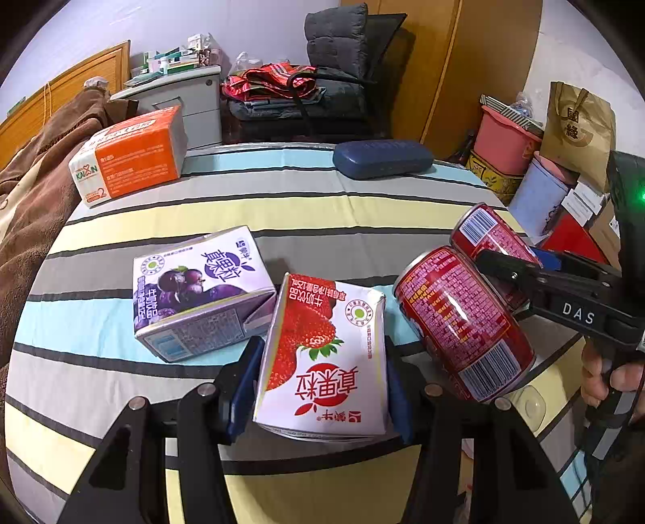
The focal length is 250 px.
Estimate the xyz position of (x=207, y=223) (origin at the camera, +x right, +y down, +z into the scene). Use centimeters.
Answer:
(-8.9, -4.4, 18.2)

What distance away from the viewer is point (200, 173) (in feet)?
0.743

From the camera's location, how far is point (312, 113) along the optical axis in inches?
24.09

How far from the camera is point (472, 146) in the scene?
713 millimetres

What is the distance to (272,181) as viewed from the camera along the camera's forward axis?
0.739ft

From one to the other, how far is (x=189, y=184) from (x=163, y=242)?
0.083 meters

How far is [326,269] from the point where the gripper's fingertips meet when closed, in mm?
54

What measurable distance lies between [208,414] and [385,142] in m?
0.303

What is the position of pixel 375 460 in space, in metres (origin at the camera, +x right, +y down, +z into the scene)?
(0.028, 0.089, 0.096)

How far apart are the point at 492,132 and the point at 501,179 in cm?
17.7

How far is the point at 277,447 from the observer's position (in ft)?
0.316

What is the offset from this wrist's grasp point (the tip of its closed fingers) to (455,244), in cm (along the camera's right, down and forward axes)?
(10.9, -6.2, 4.6)

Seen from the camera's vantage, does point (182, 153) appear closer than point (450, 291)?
No

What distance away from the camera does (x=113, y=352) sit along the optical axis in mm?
107

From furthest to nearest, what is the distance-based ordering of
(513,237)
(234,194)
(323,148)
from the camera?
1. (323,148)
2. (234,194)
3. (513,237)

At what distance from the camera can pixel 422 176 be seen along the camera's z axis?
10.90 inches

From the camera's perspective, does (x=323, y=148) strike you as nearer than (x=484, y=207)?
No

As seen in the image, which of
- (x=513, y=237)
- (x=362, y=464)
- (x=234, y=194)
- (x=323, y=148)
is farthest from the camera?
(x=323, y=148)

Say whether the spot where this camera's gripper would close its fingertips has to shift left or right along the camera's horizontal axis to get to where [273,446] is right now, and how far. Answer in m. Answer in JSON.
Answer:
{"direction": "left", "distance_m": 0.021}

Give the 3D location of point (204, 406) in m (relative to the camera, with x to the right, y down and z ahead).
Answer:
(-0.035, 0.040, 0.064)

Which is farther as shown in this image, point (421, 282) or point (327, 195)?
point (327, 195)

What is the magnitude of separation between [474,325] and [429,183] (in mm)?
227

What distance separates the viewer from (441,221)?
0.221m

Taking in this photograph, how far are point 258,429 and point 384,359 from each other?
2.69 inches

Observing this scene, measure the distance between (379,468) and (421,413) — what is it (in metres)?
0.057

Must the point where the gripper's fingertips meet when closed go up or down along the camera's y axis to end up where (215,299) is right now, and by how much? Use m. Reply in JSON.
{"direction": "up", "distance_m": 0.025}

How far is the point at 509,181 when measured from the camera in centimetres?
66.8
